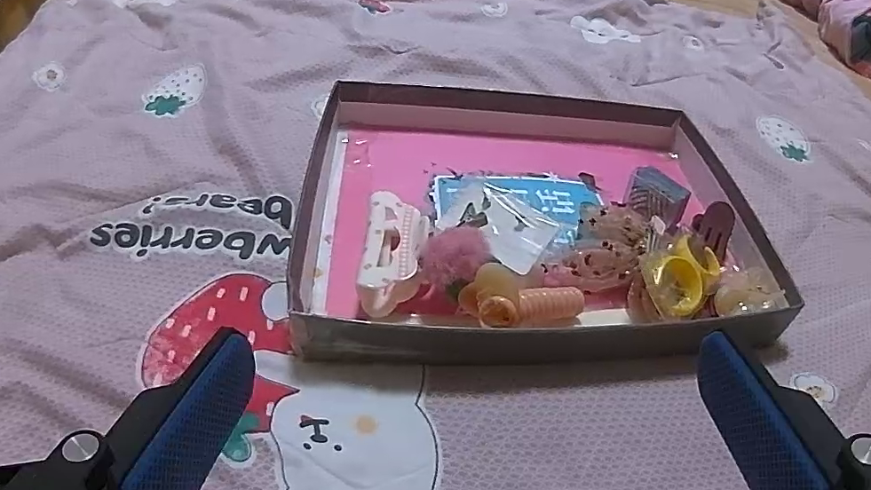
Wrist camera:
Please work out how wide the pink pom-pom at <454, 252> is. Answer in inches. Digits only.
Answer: 1.5
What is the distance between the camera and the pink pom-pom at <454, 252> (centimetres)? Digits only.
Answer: 27.8
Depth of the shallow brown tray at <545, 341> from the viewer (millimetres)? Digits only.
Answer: 265
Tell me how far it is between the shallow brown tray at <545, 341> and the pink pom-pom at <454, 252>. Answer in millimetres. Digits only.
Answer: 65
